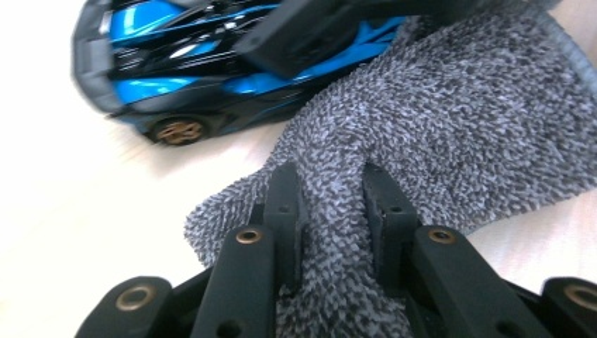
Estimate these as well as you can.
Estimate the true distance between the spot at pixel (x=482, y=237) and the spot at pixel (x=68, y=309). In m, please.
0.168 m

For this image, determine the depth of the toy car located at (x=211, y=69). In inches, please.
4.8 in

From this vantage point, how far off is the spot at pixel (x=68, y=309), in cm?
11.5 cm

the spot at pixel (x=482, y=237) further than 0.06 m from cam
yes

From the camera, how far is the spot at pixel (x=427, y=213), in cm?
8.6 cm

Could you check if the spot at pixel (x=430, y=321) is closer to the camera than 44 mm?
no

